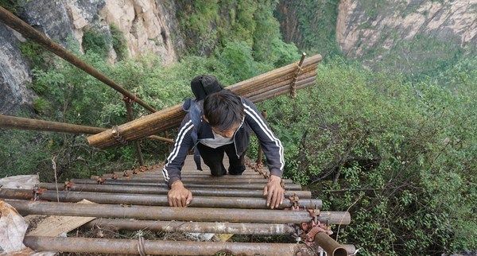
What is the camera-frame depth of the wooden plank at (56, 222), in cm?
159.8
